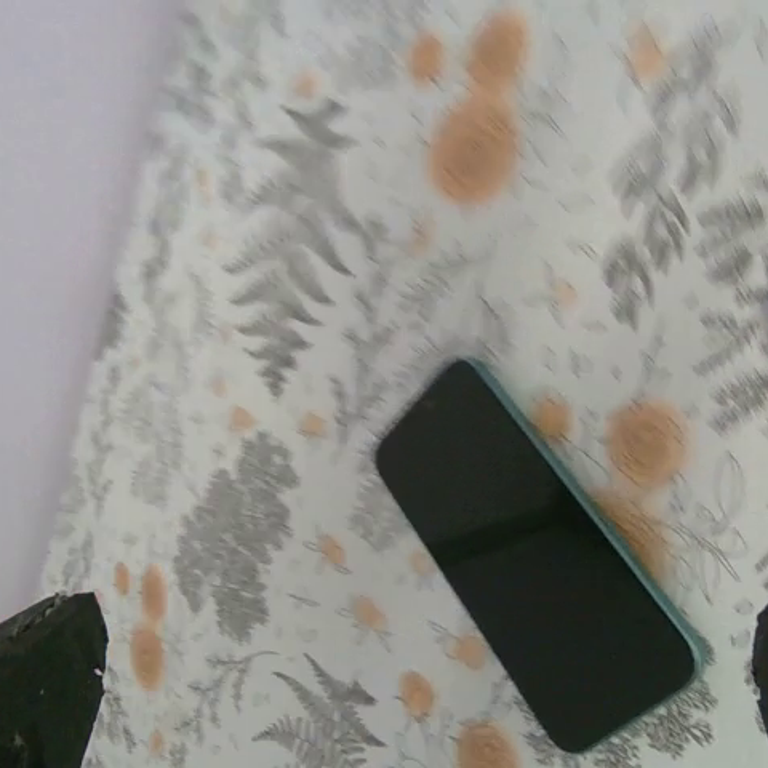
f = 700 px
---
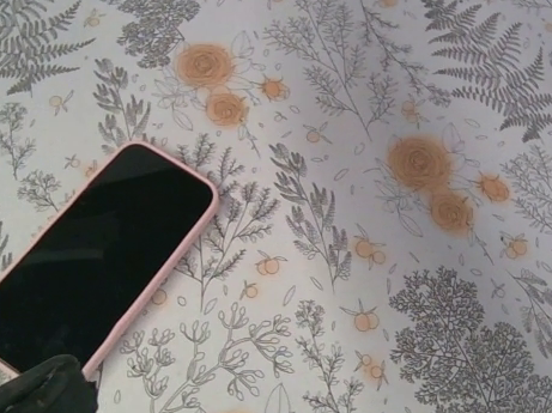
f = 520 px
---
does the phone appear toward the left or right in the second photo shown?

left

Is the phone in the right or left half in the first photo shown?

right

